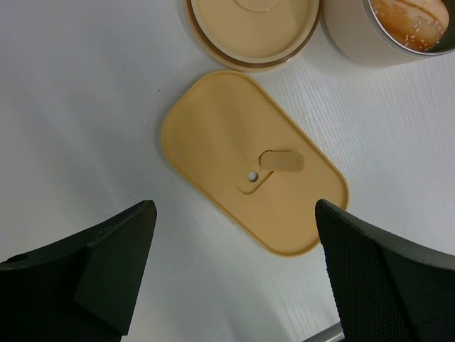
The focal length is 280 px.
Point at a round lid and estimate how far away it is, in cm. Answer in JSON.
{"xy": [250, 35], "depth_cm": 23.0}
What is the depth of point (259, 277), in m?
0.282
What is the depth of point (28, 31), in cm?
21.3
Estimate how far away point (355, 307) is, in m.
0.100
